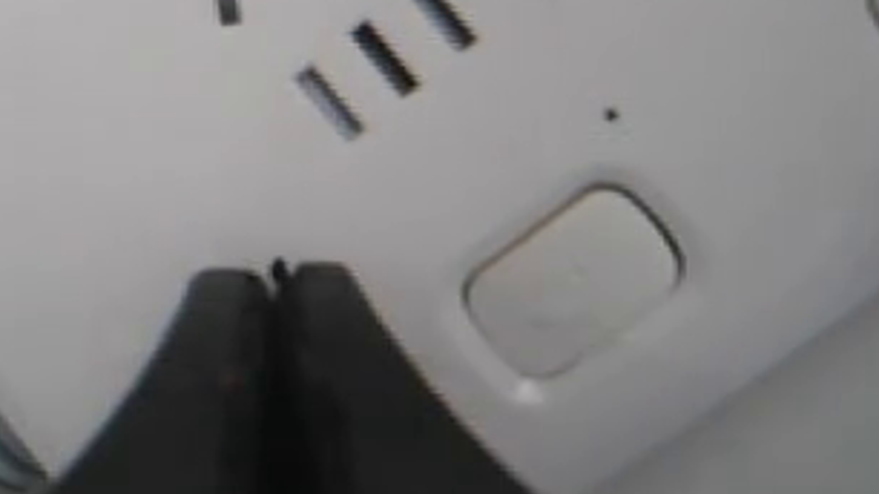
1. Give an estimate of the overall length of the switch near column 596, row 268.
about 1.7 cm
